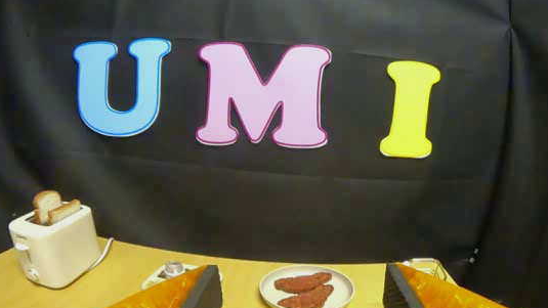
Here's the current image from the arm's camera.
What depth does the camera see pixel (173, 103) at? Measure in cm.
Close to 85 centimetres.

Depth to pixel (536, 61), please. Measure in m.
Roughly 0.73 metres.

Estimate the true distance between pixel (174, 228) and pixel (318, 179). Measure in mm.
About 429 millimetres apart.

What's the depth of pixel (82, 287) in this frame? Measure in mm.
601 millimetres or so.

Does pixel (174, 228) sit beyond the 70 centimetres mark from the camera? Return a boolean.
True

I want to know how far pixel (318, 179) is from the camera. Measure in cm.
87 centimetres.

